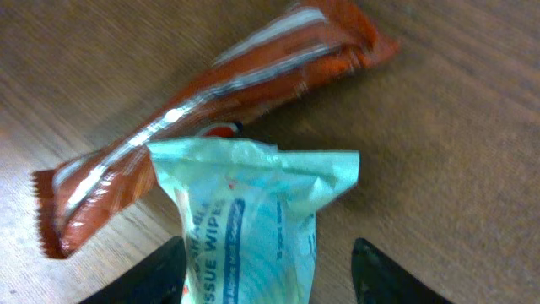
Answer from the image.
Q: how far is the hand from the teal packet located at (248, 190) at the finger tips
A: Around 22 millimetres to the teal packet located at (248, 190).
